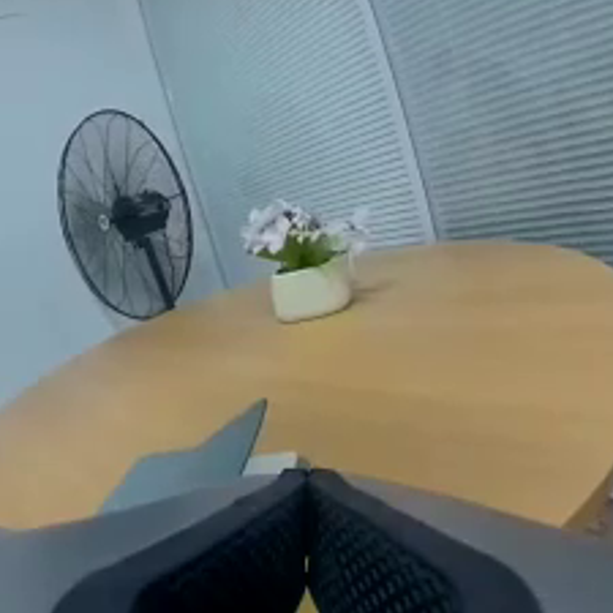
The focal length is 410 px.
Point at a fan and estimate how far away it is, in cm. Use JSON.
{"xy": [121, 197], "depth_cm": 141.9}
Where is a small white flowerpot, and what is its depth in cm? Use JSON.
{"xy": [309, 292], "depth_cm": 61.4}
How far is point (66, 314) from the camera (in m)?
1.553
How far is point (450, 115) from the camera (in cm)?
88.1
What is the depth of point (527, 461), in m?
0.221
